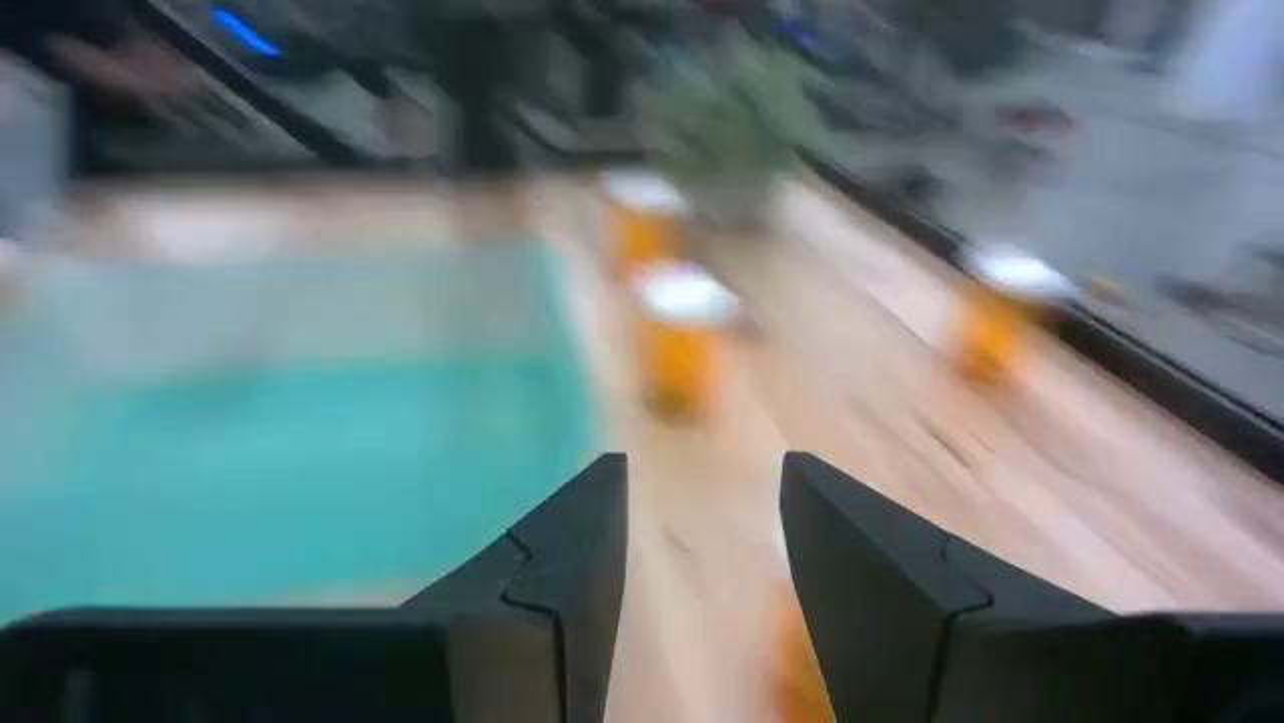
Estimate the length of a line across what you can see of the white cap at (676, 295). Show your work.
True span ≈ 4.3 cm
Edge pixels: (640, 295), (731, 295)
Apparent span = 731 - 640 = 91 px
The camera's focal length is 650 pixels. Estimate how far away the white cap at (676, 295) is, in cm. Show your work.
Distance = focal length × true span / apparent span = 650 × 4.3 / 91 = 30.7 cm
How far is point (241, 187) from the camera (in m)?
0.608
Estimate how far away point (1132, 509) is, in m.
0.297
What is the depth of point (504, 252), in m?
0.512
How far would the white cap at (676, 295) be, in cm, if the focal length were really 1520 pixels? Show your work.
Distance = focal length × true span / apparent span = 1520 × 4.3 / 91 = 71.8 cm
